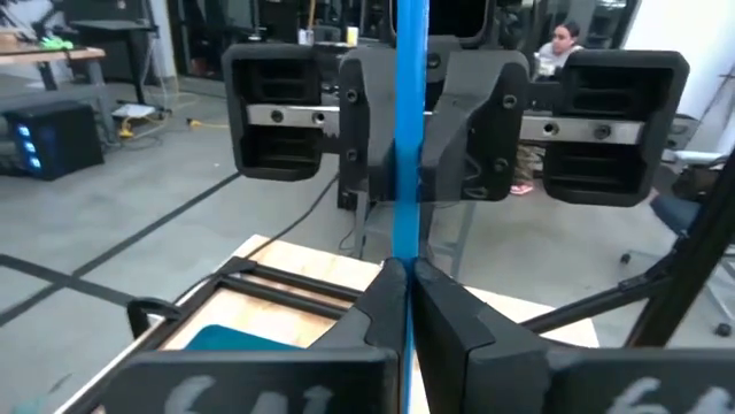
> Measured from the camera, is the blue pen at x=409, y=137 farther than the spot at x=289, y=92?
nope
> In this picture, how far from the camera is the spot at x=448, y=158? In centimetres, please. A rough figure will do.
~10 cm
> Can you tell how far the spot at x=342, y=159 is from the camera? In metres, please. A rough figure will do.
~0.16 m
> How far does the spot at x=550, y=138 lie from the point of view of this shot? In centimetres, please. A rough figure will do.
~16 cm
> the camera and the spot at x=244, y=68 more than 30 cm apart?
nope
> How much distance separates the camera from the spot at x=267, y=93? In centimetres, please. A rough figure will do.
~18 cm
